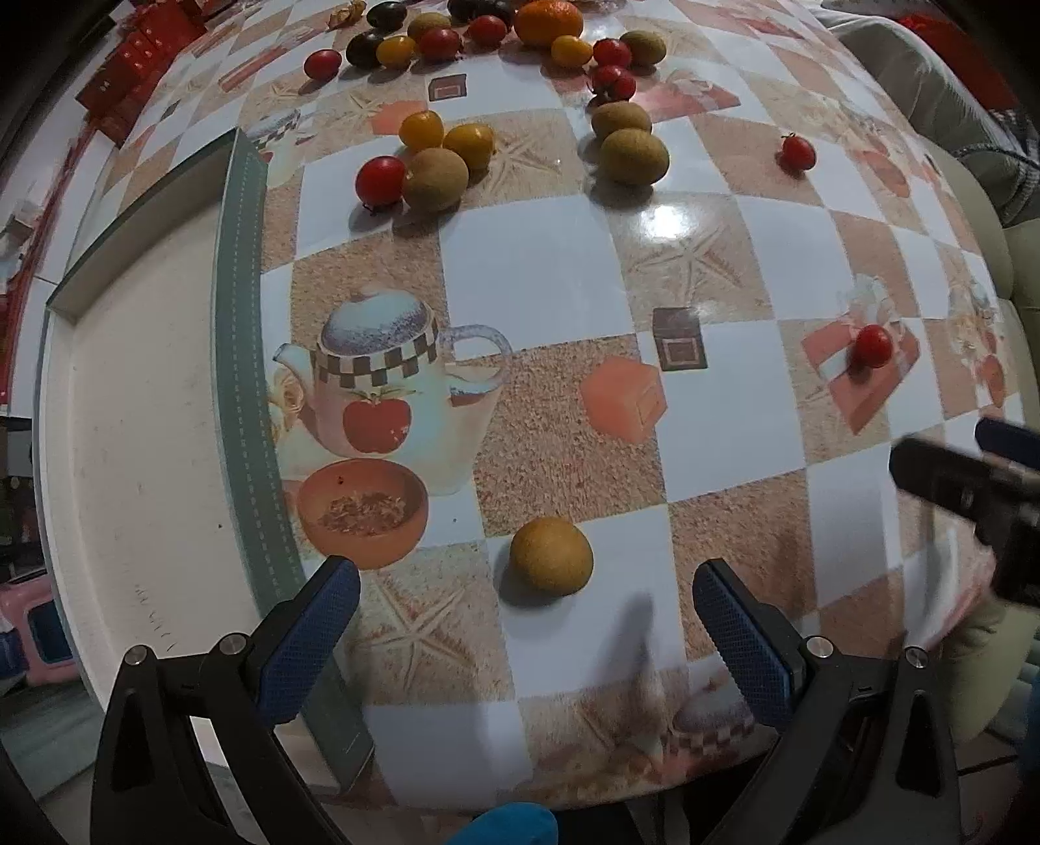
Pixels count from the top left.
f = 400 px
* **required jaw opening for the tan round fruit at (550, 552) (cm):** 2.6
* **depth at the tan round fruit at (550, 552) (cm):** 11.5
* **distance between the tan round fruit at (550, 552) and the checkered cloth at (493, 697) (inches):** 2.7
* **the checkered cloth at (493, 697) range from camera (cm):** 13.1
